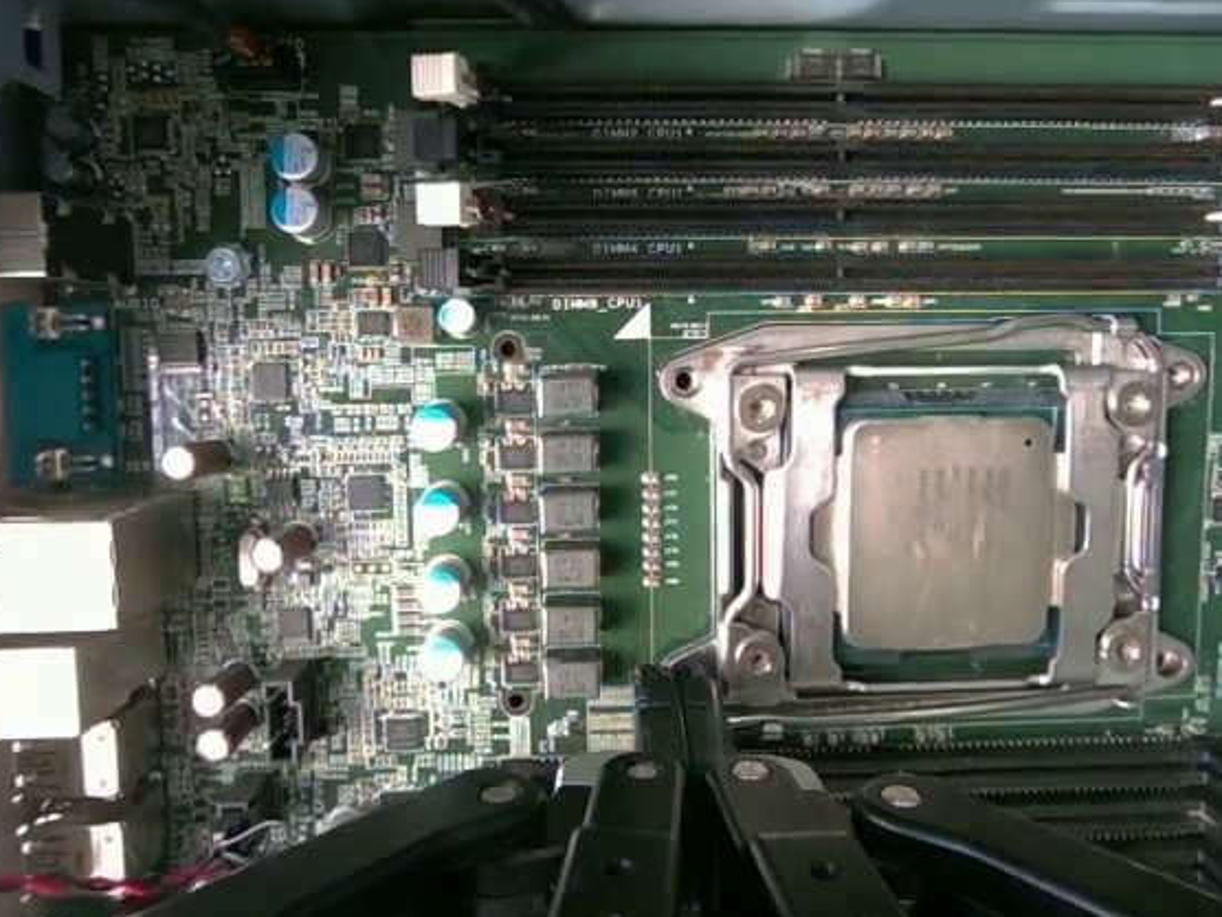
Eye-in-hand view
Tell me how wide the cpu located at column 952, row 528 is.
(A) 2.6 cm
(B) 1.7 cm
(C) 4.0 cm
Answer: (C) 4.0 cm
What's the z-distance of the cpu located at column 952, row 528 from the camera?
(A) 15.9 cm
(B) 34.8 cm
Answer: (A) 15.9 cm
